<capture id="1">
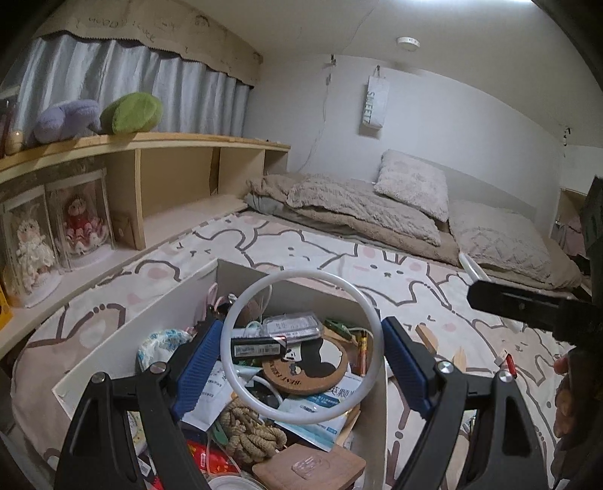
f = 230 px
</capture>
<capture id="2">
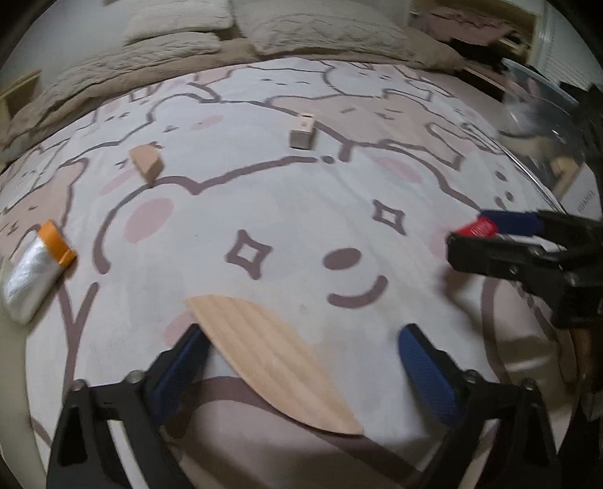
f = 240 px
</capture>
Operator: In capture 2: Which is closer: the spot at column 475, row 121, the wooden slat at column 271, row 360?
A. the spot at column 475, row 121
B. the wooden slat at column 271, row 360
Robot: B.
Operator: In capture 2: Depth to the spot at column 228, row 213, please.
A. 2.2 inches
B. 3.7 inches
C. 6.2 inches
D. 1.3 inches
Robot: C.
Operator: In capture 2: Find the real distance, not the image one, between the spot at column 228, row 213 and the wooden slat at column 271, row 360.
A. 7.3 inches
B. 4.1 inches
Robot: B.
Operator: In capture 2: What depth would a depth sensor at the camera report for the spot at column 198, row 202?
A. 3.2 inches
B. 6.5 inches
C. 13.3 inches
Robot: B.
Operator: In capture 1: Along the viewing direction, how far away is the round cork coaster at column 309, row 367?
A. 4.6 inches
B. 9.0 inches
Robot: B.
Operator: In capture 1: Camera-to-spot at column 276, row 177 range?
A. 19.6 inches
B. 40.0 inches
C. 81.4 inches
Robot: B.
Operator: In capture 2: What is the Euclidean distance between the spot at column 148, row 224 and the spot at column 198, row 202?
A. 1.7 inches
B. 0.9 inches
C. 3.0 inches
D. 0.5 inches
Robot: A.
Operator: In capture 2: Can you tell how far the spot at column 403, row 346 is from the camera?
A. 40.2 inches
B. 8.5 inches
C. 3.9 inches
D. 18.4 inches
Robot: C.
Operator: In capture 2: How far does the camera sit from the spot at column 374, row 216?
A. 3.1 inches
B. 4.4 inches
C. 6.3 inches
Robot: C.
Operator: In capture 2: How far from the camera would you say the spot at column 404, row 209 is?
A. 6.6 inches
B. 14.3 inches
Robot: A.
